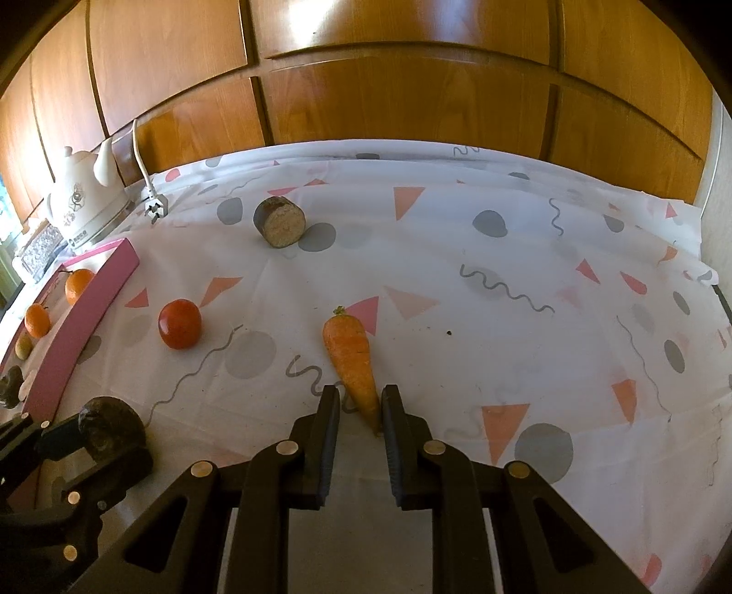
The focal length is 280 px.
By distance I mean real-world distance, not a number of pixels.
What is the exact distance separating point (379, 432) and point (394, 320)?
0.207ft

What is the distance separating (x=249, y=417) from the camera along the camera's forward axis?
11.8cm

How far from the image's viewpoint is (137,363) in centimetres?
13.7

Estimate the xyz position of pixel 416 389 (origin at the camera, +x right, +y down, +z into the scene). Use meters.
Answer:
(0.026, 0.032, 0.124)

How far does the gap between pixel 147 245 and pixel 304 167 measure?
203 millimetres

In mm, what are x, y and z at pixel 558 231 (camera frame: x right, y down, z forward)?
(168, -74, 187)

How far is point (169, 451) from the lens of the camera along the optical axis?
10.3 cm

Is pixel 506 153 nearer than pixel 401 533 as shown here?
No

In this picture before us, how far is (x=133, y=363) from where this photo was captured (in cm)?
13.7

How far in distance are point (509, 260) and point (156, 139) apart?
1.812ft

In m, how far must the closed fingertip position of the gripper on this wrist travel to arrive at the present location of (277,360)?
0.047

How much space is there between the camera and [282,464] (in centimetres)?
6.9

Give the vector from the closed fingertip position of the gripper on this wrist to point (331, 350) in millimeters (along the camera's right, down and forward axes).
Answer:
(-14, -21, 4)

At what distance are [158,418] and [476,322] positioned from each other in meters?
0.181

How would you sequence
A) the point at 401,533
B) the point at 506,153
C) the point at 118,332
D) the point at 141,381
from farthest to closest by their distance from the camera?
the point at 506,153 → the point at 118,332 → the point at 141,381 → the point at 401,533

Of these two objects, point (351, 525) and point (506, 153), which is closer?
point (351, 525)

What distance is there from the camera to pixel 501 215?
0.199 metres

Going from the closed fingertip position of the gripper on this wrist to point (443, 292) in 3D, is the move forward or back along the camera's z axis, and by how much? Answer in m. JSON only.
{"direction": "forward", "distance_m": 0.033}

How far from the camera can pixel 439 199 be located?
0.669ft

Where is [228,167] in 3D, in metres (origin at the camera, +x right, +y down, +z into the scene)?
(-0.186, -0.213, 0.325)

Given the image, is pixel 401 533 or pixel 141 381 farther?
pixel 141 381

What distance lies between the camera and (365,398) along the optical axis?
4.58 inches

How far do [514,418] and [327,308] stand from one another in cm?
11.5

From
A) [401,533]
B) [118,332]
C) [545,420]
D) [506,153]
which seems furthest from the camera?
[506,153]

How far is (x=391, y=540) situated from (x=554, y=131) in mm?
436

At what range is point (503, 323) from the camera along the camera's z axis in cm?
14.3

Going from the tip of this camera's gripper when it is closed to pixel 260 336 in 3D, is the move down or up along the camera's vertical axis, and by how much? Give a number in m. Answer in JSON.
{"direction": "up", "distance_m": 0.026}
